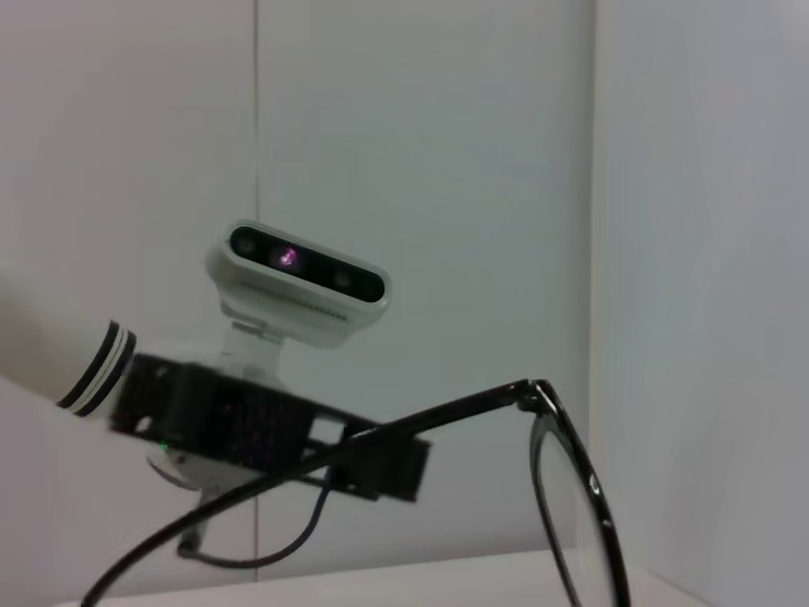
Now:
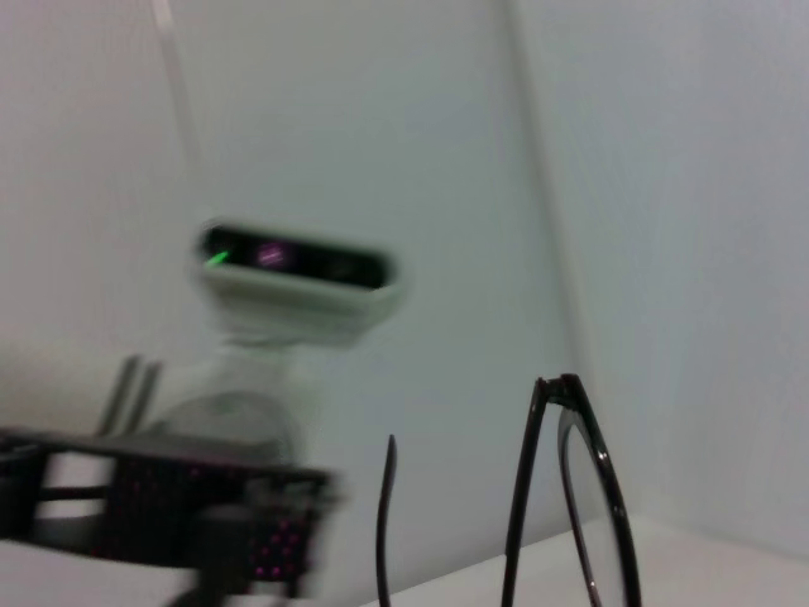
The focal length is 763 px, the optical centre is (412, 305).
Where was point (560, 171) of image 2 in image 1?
[605, 203]
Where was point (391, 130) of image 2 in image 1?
[451, 123]
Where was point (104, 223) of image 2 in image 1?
[154, 145]
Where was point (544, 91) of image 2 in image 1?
[608, 122]
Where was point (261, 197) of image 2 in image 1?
[311, 158]
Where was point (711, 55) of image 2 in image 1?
[785, 131]
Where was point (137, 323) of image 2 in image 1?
[163, 250]
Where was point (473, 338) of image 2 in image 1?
[480, 343]
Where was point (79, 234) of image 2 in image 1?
[127, 151]
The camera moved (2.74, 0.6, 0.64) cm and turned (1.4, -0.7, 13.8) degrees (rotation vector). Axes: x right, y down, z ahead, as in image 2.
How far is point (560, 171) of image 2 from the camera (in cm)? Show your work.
Same point in image 1: (605, 203)
Lens distortion: small
Corrected for the turn = (605, 203) rotated by (-1.4, 0.7, -13.8) degrees = (586, 177)
Shift in x = 586 − 560 = 26 px
Pixels from centre = 586 − 412 = 174 px
Depth = (focal length × move right − pixels from centre × move ahead) / shift = (763 × 2.74 − 174 × 0.64) / 26 = (2090.62 − 111.36) / 26 = 1979.26 / 26 = 76.1 cm
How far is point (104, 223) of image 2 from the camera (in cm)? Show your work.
Same point in image 1: (154, 145)
Lens distortion: small
Corrected for the turn = (154, 145) rotated by (-1.4, 0.7, -13.8) degrees = (137, 229)
Shift in x = 137 − 104 = 33 px
Pixels from centre = 137 − 412 = -275 px
Depth = (focal length × move right − pixels from centre × move ahead) / shift = (763 × 2.74 − (-275) × 0.64) / 33 = (2090.62 − (-176)) / 33 = 2266.62 / 33 = 68.7 cm
